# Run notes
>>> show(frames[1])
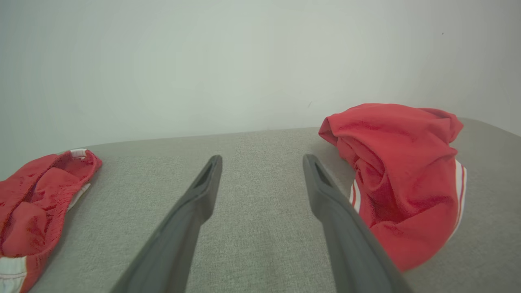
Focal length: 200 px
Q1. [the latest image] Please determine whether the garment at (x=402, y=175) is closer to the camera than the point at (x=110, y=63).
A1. Yep.

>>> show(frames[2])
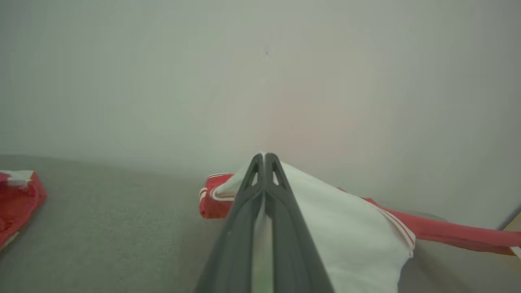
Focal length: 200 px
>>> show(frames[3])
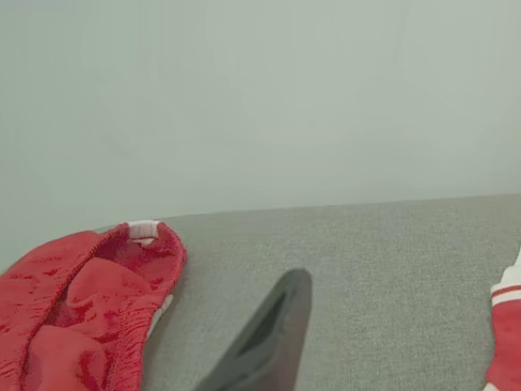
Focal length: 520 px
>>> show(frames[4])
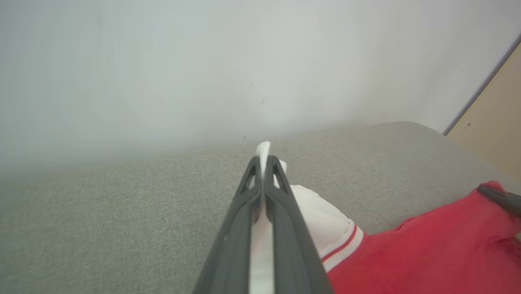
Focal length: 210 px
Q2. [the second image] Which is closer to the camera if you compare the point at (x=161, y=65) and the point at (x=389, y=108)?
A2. The point at (x=161, y=65) is nearer.

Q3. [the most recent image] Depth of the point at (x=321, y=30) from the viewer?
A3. Somewhere near 0.426 m.

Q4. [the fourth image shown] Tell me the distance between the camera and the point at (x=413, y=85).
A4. About 0.678 m.

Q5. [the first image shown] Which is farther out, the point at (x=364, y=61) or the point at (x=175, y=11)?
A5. the point at (x=364, y=61)

